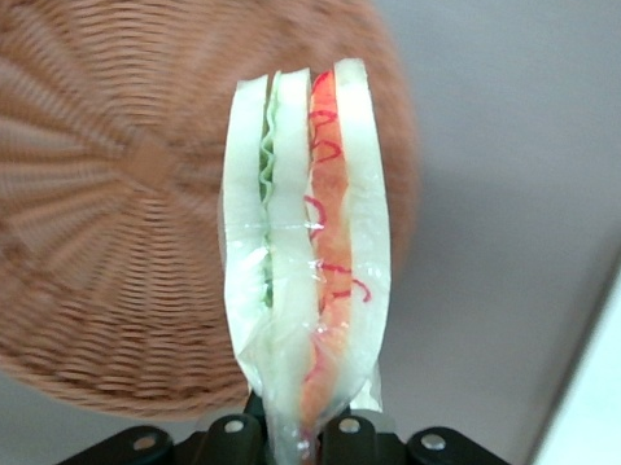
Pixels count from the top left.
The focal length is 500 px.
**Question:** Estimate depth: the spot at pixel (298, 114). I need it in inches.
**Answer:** around 5.7 inches

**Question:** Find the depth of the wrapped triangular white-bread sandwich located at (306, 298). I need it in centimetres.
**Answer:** around 12.9 centimetres

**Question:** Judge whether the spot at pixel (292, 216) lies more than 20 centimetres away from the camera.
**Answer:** no

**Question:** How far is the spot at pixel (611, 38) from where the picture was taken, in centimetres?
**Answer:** around 27.1 centimetres

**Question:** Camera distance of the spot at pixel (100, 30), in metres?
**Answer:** around 0.284 metres

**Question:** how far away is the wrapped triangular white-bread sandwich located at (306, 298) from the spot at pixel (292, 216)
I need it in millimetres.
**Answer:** around 22 millimetres

